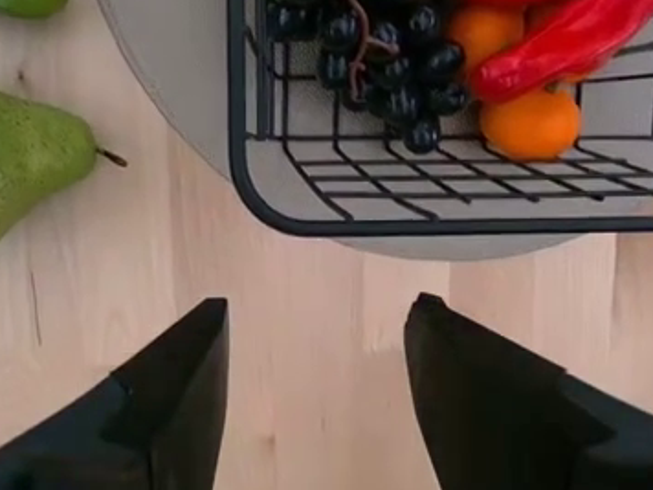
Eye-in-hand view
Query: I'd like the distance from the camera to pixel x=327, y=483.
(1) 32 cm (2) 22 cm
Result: 1
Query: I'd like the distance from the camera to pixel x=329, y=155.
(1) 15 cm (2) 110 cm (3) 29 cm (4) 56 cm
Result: 3
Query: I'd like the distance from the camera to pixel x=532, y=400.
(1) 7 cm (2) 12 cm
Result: 1
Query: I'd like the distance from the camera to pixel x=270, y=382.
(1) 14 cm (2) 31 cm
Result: 2
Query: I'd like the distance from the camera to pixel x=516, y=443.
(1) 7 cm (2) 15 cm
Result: 1
